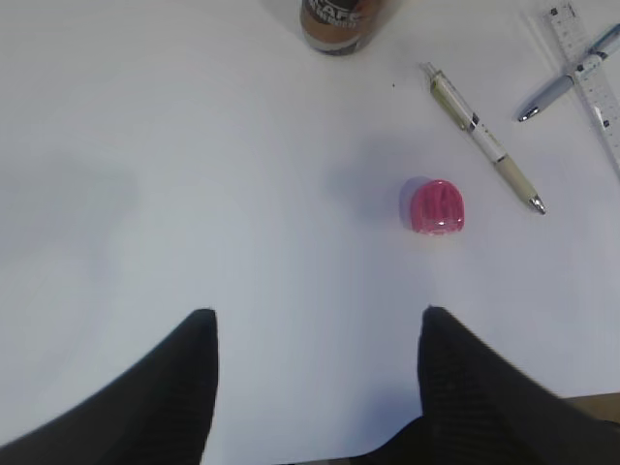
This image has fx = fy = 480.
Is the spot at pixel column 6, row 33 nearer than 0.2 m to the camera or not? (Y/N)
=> N
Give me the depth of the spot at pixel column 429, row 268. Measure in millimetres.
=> 363 mm
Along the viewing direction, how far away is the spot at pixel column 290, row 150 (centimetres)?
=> 36.1 cm
